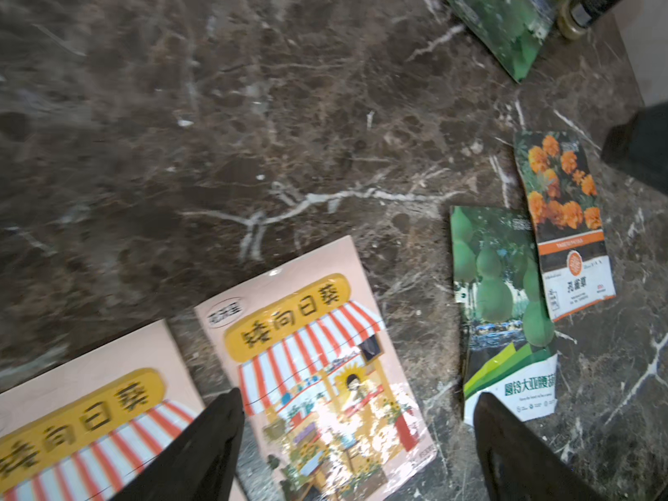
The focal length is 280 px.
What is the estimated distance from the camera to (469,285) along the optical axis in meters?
0.229

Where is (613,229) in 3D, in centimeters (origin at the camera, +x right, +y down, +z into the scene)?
(32.2, -2.3, 29.9)

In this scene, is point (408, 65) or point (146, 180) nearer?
point (146, 180)

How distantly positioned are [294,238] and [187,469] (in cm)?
14.7

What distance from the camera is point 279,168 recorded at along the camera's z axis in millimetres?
207

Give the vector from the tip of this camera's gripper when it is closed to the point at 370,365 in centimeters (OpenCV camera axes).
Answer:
(2.0, 2.9, 11.0)

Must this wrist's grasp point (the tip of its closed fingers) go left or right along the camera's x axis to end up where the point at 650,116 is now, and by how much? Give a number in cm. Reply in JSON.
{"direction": "right", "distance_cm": 9.1}

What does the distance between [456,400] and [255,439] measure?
0.155m

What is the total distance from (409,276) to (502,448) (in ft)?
0.509

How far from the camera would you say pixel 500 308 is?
0.234 metres

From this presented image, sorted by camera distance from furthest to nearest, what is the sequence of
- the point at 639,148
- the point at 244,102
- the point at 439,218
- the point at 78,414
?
the point at 439,218 > the point at 244,102 > the point at 78,414 > the point at 639,148

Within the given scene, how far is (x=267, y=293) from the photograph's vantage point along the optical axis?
0.189 metres

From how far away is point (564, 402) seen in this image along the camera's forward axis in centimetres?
25.4

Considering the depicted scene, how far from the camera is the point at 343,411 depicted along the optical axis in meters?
0.196

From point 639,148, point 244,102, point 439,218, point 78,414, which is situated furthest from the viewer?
point 439,218

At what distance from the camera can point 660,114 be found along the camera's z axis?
0.078 m

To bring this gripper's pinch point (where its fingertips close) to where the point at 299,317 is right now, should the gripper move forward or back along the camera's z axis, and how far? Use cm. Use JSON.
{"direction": "forward", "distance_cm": 10.0}

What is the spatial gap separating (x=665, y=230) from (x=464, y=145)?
314 millimetres

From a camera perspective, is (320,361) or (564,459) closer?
(320,361)

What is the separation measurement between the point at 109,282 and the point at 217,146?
10.1 centimetres

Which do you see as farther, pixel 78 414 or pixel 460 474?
pixel 460 474

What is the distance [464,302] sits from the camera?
226 mm

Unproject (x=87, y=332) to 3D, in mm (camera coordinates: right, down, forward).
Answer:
(-138, 43, 169)

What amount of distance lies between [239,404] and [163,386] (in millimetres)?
106

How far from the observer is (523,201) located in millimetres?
267

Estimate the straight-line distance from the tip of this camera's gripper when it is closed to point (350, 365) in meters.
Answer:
0.109

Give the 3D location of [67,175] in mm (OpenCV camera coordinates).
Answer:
(-154, -41, 175)
